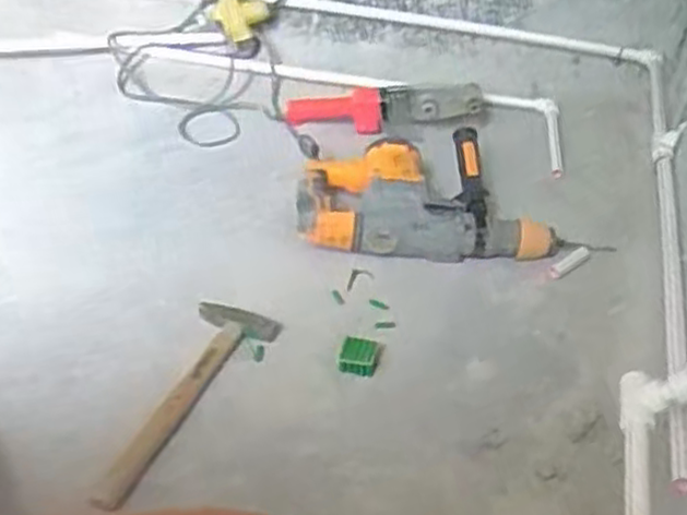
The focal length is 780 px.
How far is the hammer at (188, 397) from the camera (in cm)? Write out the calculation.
Opposite edges: (261, 314), (89, 502)
Physical size parallel to the image plane ≈ 28.2 cm
Size in pixels = √((261 − 89)² + (502 − 314)²) = 255 px
Distance from the camera = focal length × physical size ÷ size in pixels = 780 × 28.2 ÷ 255 = 86.3 cm
